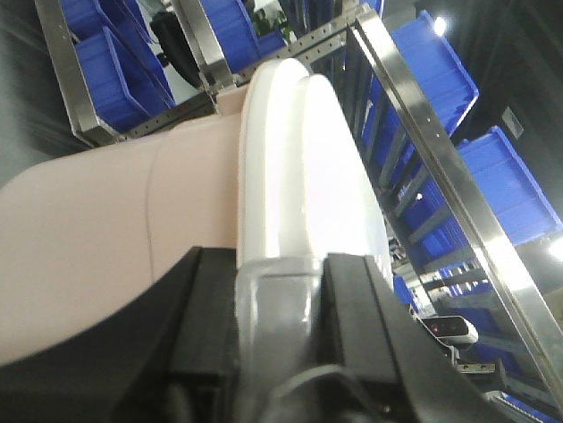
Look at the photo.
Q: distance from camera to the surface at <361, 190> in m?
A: About 0.19 m.
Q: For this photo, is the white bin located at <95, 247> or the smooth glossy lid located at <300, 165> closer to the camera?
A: The smooth glossy lid.
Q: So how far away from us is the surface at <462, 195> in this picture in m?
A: About 1.28 m.
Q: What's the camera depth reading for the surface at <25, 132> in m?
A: About 2.05 m.
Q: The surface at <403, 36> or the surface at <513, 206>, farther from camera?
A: The surface at <403, 36>.
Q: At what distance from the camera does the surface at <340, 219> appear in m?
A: About 0.14 m.
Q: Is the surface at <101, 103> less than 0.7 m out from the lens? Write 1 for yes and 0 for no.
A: 0
